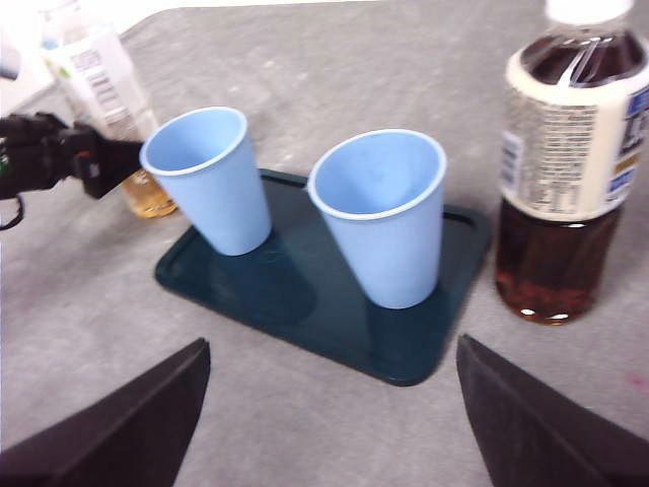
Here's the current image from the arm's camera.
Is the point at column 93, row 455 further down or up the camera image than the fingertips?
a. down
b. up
a. down
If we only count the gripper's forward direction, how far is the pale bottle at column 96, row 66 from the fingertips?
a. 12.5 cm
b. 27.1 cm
b. 27.1 cm
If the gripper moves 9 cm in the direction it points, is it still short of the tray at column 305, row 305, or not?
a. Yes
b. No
a. Yes
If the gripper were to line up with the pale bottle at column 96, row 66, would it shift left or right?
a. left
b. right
a. left
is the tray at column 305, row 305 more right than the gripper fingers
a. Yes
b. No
b. No
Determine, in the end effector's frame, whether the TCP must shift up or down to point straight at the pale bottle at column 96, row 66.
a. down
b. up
b. up
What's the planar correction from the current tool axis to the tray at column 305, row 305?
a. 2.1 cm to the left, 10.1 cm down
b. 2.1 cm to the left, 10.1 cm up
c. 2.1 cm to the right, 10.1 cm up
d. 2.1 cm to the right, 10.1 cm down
a. 2.1 cm to the left, 10.1 cm down
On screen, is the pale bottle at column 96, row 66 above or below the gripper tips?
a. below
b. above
b. above
